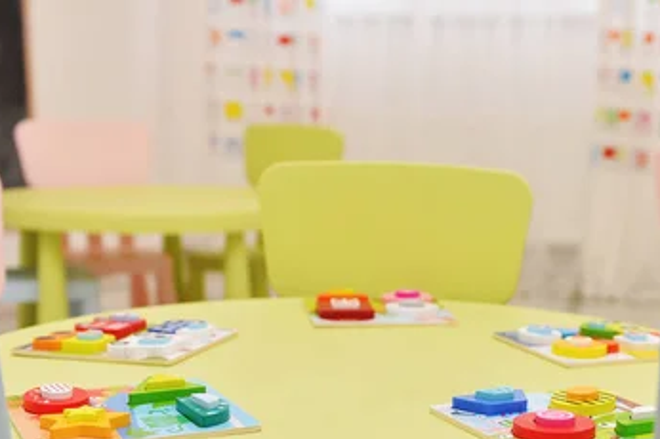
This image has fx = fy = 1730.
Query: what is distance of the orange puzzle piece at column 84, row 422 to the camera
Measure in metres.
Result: 1.5 m
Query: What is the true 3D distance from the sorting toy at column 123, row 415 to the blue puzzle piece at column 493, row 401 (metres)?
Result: 0.3 m
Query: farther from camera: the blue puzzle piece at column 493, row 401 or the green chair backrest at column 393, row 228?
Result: the green chair backrest
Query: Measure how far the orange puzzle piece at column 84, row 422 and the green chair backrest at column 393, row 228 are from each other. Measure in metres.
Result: 0.9 m
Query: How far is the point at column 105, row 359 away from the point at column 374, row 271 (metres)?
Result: 0.6 m
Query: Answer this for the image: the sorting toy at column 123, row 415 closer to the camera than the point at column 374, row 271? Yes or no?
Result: yes
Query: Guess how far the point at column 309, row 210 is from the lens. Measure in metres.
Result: 2.3 m
